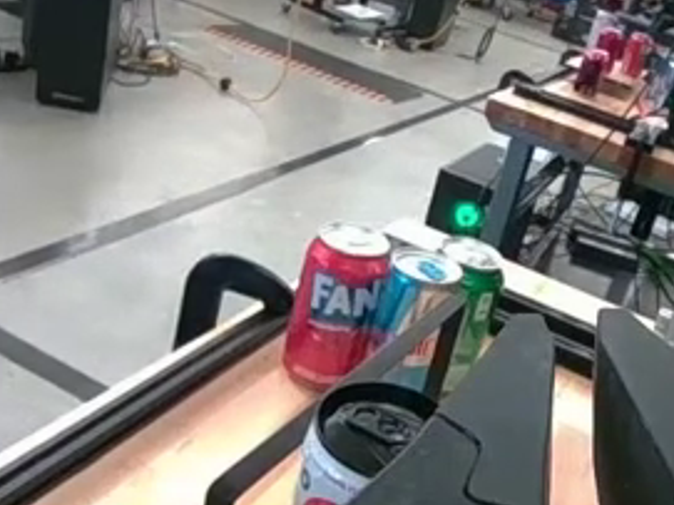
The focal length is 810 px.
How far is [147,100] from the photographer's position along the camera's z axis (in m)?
4.008

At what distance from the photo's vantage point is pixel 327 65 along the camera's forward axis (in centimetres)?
530.6

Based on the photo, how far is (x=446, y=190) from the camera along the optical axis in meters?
2.413

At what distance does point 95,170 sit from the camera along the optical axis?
3210mm

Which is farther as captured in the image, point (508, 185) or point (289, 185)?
point (289, 185)

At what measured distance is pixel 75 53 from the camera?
12.056 feet

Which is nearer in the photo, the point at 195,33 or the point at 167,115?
the point at 167,115

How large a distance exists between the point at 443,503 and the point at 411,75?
18.413ft

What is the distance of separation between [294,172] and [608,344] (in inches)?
138.37

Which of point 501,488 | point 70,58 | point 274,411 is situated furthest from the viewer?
point 70,58

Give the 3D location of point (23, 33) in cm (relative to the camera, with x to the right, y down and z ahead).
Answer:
(-141.2, -101.2, 394.4)

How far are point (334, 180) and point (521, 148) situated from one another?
5.918ft

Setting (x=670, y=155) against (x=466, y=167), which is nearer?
(x=670, y=155)

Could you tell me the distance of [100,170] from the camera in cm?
322.0

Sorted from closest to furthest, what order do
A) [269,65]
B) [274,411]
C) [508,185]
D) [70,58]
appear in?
[274,411]
[508,185]
[70,58]
[269,65]

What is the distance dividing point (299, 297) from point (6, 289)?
192.6cm

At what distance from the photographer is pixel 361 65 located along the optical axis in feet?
17.880

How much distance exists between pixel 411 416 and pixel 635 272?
8.786 feet

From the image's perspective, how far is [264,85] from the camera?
463.0 centimetres

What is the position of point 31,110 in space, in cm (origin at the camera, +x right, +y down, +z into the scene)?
(-125.5, -60.0, 361.1)

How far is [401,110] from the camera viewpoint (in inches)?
190.38

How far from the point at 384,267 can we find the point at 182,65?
4217mm

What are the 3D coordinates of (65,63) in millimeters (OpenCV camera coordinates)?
(-1148, -823, 3693)
